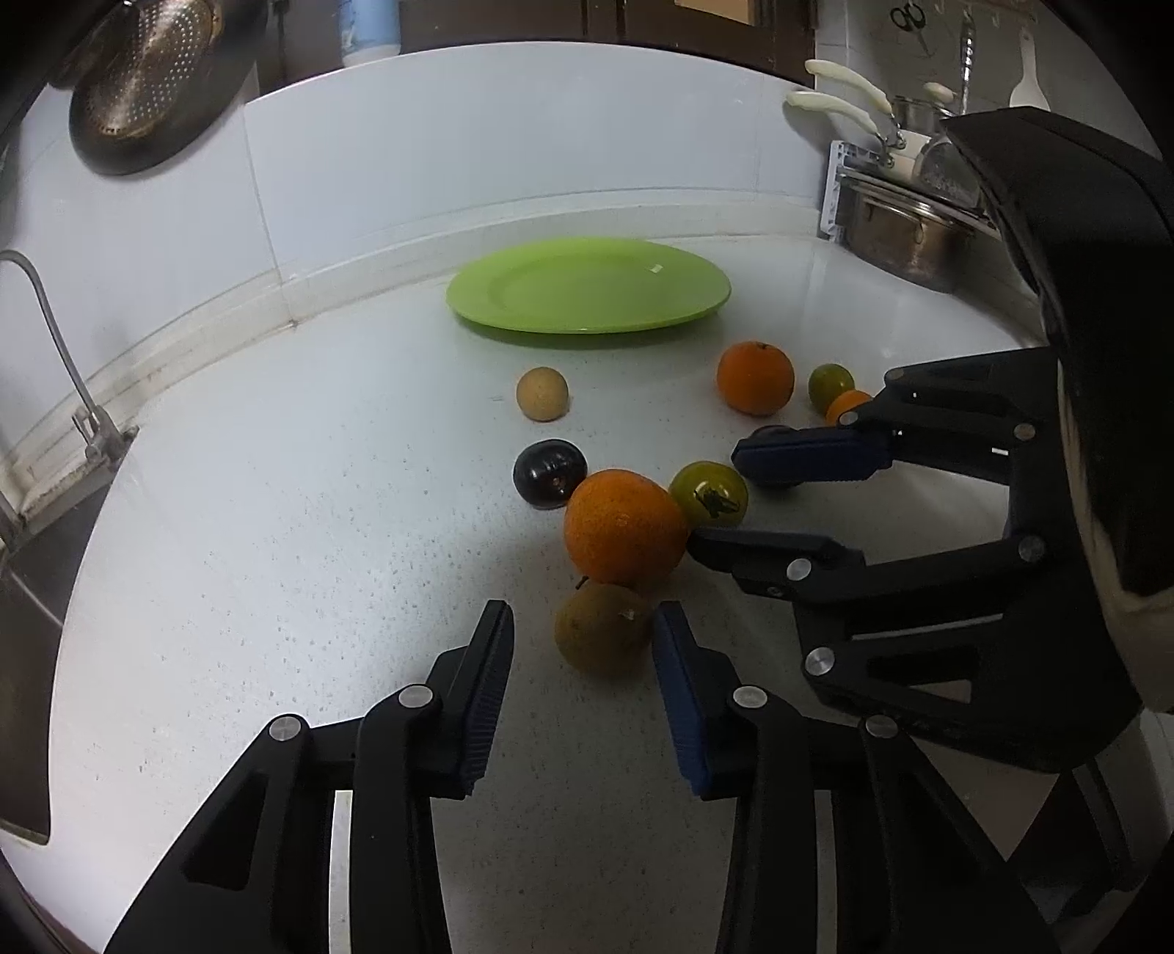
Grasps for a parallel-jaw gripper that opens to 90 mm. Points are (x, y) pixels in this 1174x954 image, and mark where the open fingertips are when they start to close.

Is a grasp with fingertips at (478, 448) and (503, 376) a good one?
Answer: No

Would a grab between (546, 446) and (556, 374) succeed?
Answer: Yes

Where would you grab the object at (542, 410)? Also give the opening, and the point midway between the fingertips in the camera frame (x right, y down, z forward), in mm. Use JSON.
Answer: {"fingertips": [[503, 411], [584, 403]], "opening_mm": 40, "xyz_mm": [-18, -44, 216]}

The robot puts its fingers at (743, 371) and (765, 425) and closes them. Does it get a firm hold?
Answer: Yes

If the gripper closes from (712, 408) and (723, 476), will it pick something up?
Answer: No

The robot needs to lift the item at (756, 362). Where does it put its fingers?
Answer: [[703, 365], [806, 429]]

